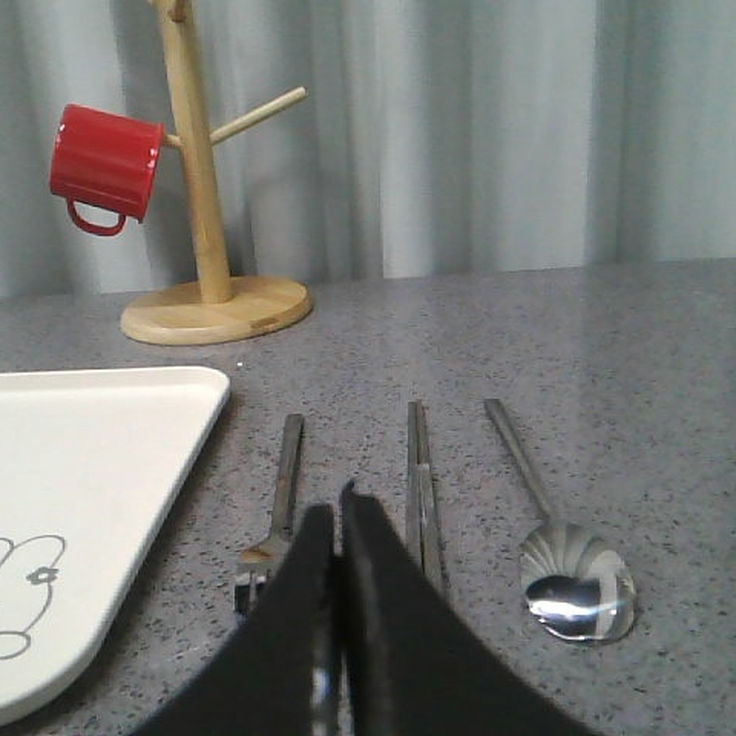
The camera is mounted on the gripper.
Input: Scanning the photo from right to left, which object comes up first: the spoon near (x=577, y=583) or the fork handle near (x=281, y=522)?
Output: The spoon
Input: Would the left arm have the shorter reach to the tray near (x=8, y=497), if arms stood at the photo's left and right edges?
Output: Yes
Input: If the camera image were flipped horizontally, on which side of the fork handle near (x=281, y=522) would the spoon near (x=577, y=583) appear, left or right?
Output: Left
Input: For a person standing where the camera is and facing the same way, which hand, left or right, is farther from the tray near (x=8, y=497)?
Output: Right
